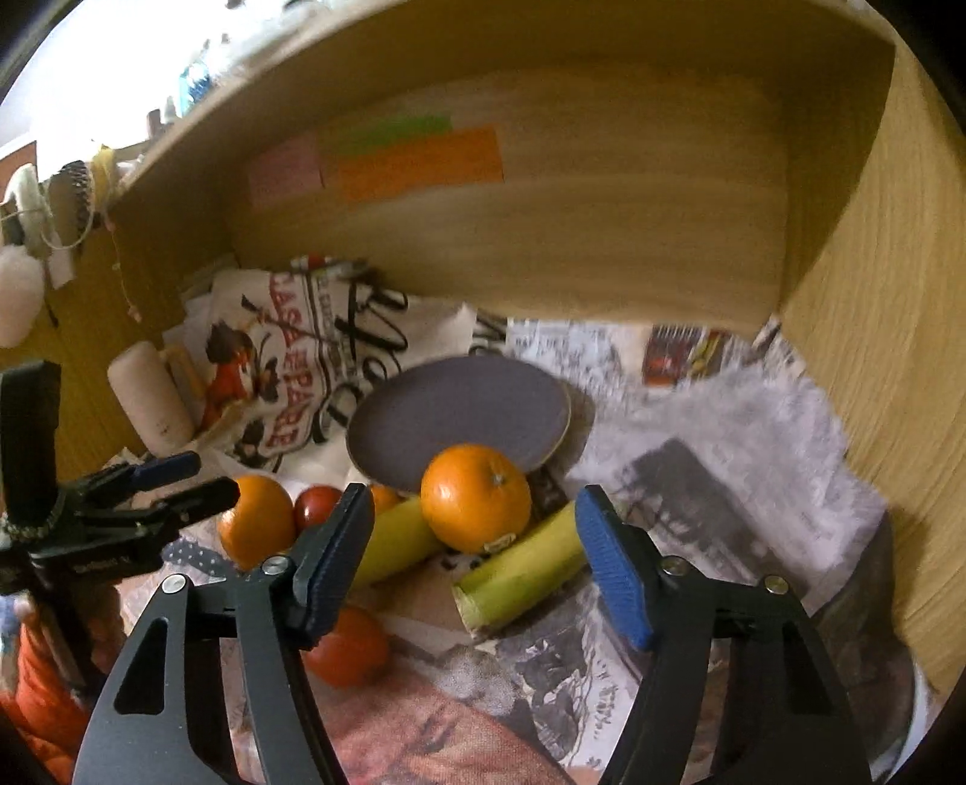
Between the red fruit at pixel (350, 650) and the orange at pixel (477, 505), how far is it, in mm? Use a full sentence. Between the orange at pixel (477, 505) and the red fruit at pixel (350, 650), the distance is 98 millimetres.
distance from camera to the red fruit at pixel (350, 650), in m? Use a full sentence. The camera sees the red fruit at pixel (350, 650) at a depth of 0.141 metres.
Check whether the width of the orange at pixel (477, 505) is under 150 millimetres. Yes
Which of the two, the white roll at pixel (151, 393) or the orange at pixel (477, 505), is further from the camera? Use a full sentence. When the white roll at pixel (151, 393) and the orange at pixel (477, 505) are compared by camera distance, the farther is the white roll.
